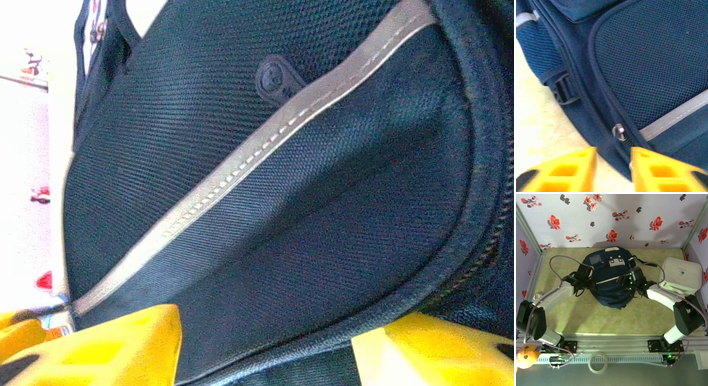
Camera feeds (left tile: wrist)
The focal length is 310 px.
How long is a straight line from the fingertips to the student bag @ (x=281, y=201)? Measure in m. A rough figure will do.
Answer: 0.04 m
